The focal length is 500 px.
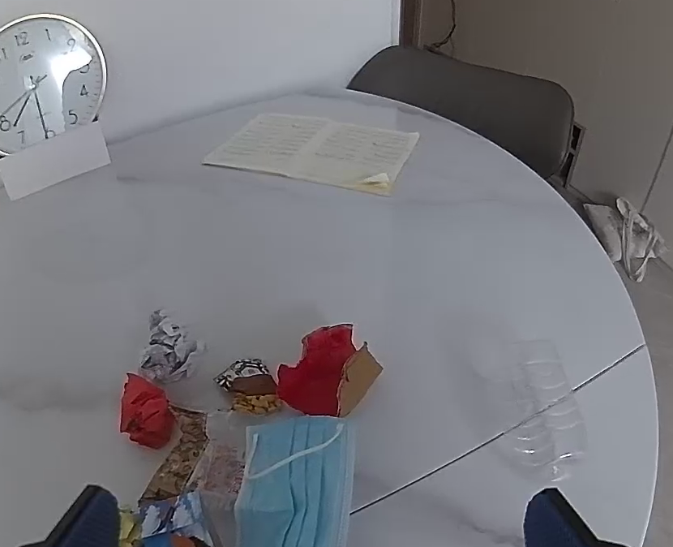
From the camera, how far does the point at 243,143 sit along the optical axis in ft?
2.683

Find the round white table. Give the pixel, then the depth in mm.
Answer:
[411, 286], 558 mm

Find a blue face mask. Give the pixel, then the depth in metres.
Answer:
[297, 523], 0.321 metres

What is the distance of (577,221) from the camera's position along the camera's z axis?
671 millimetres

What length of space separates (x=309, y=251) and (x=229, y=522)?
0.335m

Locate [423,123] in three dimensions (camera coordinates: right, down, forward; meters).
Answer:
(0.158, -0.277, 0.879)

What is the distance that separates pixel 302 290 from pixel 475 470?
26.8 centimetres

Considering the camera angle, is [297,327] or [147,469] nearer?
[147,469]

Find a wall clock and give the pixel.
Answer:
(36, 83)

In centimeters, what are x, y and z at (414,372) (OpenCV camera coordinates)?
(7.5, 9.3, 46.9)

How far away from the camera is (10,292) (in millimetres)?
560

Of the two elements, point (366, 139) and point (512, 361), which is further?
point (366, 139)

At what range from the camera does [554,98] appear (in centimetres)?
85.5

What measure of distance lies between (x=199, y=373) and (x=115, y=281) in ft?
0.628

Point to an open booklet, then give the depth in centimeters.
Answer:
(315, 149), 79.4 centimeters

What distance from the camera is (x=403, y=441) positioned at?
0.413m

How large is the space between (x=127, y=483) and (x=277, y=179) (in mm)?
482

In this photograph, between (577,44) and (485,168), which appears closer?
(485,168)

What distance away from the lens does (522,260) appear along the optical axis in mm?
597

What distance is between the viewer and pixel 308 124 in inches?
34.19

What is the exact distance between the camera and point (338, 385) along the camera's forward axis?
40.7 centimetres
